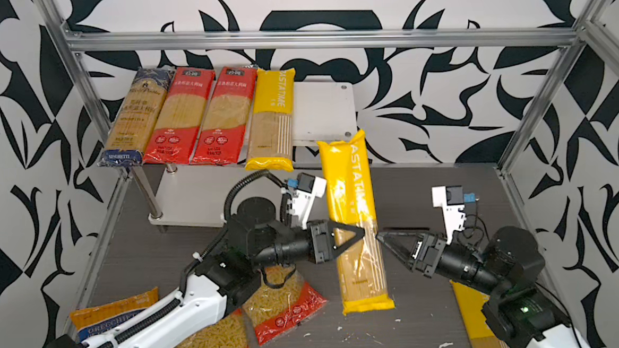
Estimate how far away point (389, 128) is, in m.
1.19
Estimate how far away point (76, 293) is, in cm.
103.1
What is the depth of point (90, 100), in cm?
106.9
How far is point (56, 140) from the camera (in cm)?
96.1
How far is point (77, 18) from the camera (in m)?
0.93
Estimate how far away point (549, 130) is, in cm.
108.7
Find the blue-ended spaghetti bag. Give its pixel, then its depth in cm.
(134, 122), 80.1 cm
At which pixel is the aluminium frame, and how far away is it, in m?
(82, 40), 0.946 m
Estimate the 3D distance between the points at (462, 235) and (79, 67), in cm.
96.4
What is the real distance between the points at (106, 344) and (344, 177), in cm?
42.0
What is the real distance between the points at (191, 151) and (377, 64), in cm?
56.2
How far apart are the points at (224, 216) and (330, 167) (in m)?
0.21
